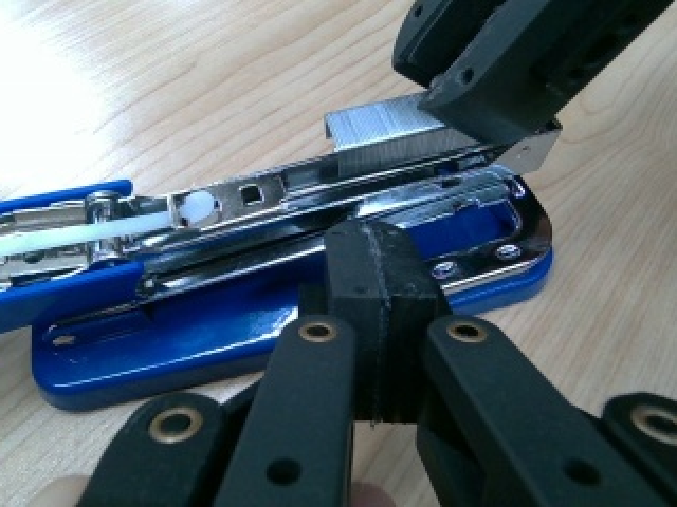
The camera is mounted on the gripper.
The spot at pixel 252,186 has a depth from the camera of 10.2 cm.
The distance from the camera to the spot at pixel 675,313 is 12.9 cm.
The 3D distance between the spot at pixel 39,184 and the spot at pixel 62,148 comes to 1.6 cm.
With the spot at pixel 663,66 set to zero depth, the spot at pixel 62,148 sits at -4.5 cm.
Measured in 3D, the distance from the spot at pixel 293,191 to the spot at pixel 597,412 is 9.0 cm.
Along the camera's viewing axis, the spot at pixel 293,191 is 10.3 cm out.
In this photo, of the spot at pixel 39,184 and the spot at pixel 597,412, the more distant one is the spot at pixel 39,184.
